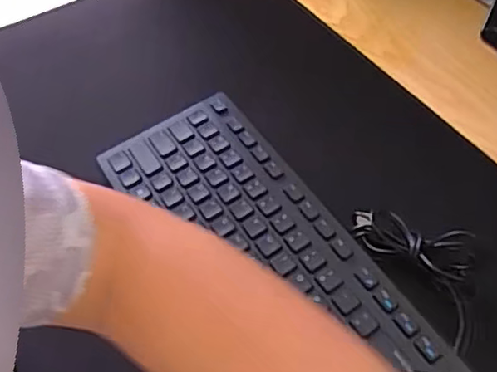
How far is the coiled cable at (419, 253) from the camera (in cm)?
43.1
